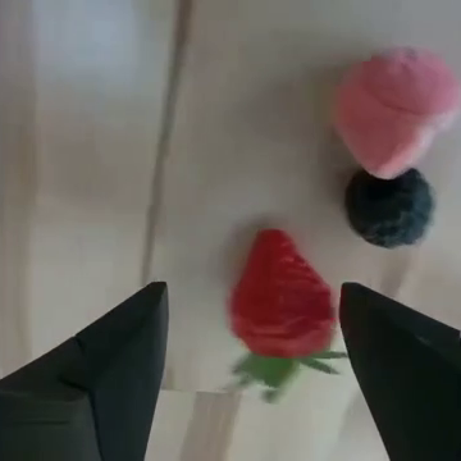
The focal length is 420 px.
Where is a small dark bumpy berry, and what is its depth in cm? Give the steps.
Location: (388, 204)
Endpoints: (346, 210), (433, 207)
Apparent span = √((433 − 346)² + (210 − 207)²) = 87 px
Physical span ≈ 2.2 cm
Depth = focal length × physical span ÷ apparent span = 420 × 2.2 ÷ 87 = 10.6 cm
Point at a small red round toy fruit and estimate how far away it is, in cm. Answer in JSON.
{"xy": [283, 313], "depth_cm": 11.9}
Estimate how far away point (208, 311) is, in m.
0.14
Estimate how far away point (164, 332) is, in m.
0.10
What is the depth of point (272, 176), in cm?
12.0
